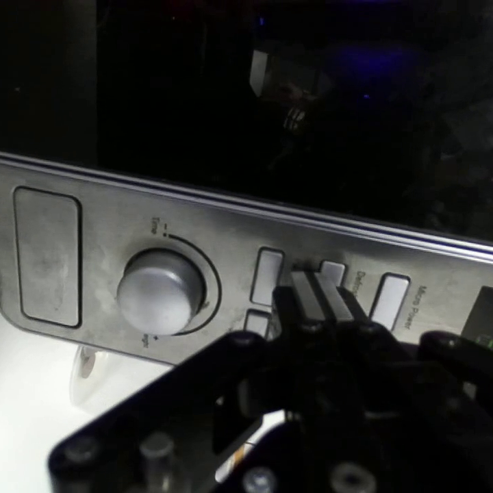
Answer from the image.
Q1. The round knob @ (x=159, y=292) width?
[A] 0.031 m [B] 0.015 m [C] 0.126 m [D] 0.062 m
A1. A

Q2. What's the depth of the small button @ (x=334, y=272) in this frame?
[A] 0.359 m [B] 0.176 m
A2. B

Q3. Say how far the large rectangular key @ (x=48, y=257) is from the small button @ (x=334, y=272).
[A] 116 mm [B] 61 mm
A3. A

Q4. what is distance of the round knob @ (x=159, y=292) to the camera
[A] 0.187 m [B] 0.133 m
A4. A

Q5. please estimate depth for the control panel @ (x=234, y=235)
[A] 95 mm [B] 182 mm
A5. B

